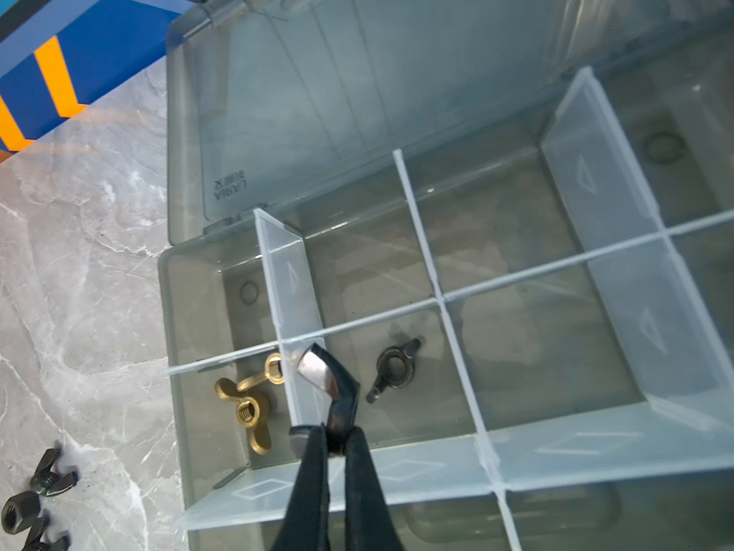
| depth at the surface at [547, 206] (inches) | 7 |
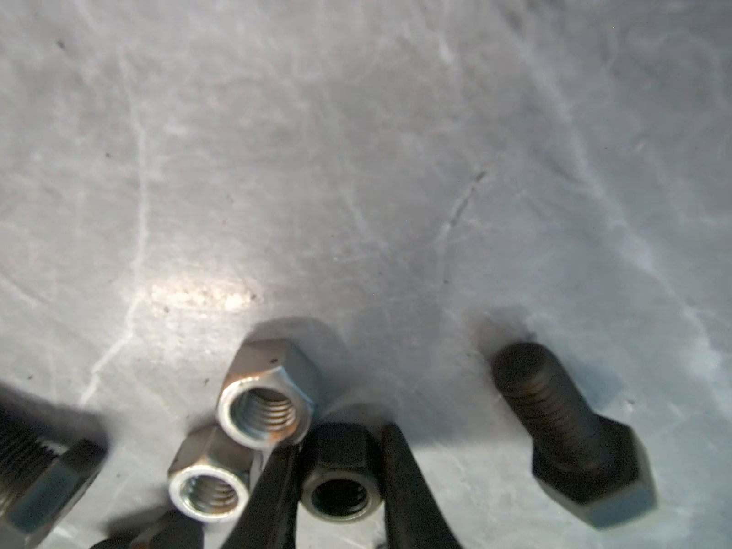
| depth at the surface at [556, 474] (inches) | 3 |
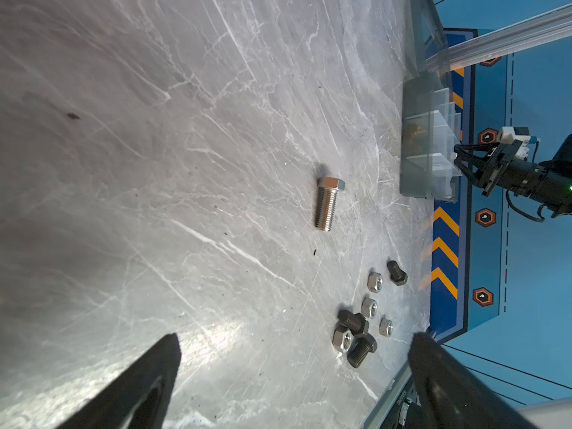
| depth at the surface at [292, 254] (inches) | 9 |
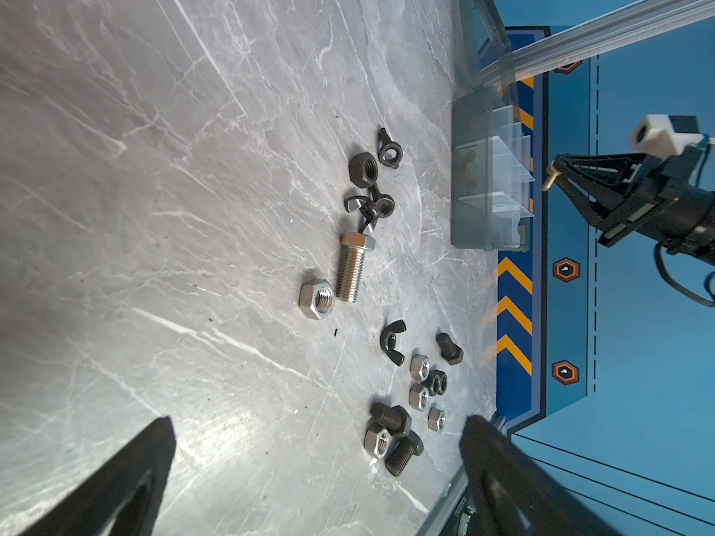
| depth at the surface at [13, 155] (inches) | 4 |
